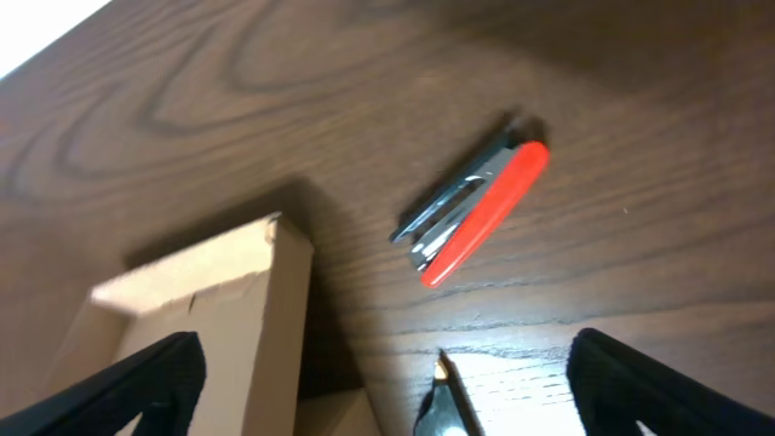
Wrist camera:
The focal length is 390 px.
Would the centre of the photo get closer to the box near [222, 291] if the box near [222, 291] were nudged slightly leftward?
No
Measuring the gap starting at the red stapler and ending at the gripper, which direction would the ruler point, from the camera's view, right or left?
Left
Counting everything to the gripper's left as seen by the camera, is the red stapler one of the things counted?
No
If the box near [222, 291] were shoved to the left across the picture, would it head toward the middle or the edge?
The edge
